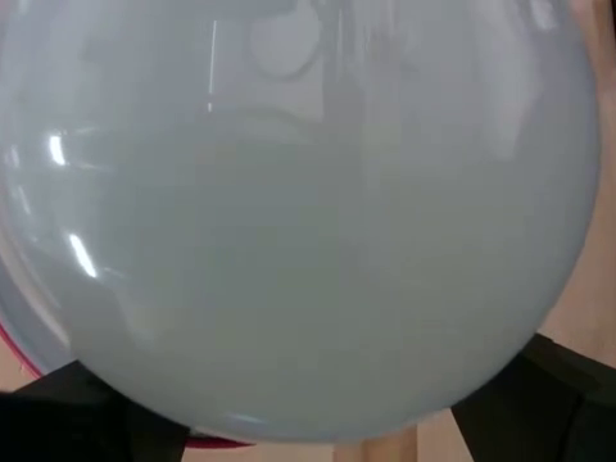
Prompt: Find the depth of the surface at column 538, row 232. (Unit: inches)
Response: 2.4 in

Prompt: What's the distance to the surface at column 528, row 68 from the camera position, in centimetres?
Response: 6.3 cm

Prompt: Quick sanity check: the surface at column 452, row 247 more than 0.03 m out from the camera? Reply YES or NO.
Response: YES

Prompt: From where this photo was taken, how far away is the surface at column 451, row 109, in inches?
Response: 2.4 in

